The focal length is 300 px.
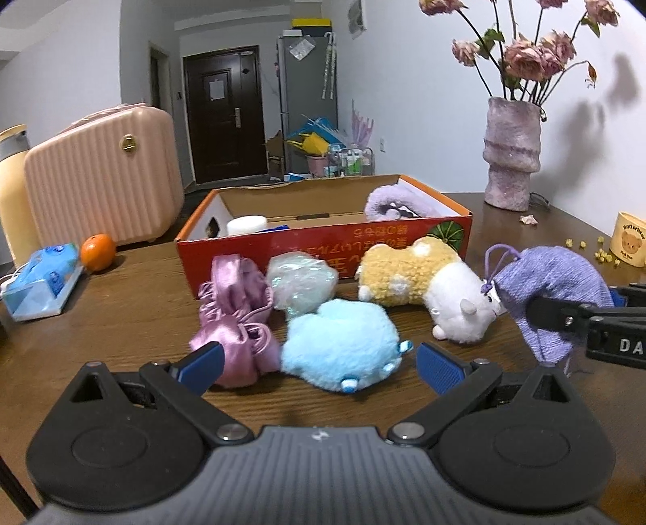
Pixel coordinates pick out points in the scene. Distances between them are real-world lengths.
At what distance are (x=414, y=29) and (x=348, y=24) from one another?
3.717 ft

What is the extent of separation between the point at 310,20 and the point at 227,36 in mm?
1866

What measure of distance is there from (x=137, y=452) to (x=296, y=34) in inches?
126.40

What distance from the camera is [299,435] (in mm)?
59

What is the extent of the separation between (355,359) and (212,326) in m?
0.10

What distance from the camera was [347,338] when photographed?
0.20m

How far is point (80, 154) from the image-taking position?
0.35 metres

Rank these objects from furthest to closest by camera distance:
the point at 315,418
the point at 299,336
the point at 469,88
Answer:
the point at 469,88, the point at 299,336, the point at 315,418

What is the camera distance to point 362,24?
159.5 cm

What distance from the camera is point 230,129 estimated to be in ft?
13.59

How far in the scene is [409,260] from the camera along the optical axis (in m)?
0.27

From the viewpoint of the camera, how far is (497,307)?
233 millimetres

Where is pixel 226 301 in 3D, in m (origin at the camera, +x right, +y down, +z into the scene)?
(-0.076, 0.025, 0.233)

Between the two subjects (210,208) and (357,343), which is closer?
(357,343)

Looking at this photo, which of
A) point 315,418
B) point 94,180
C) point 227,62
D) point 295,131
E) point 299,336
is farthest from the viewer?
point 227,62

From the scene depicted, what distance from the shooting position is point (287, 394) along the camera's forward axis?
0.20 meters

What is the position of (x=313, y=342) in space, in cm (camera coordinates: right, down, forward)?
(-0.5, 5.1, 20.5)

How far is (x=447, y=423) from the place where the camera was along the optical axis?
0.06 meters

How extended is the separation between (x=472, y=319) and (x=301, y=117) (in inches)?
115.19

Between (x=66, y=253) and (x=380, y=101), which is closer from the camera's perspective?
(x=66, y=253)

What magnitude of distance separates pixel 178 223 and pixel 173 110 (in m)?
3.85

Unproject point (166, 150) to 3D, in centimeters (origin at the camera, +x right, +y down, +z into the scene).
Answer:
(-26.2, -20.0, 43.3)

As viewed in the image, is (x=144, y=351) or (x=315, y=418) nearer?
(x=315, y=418)
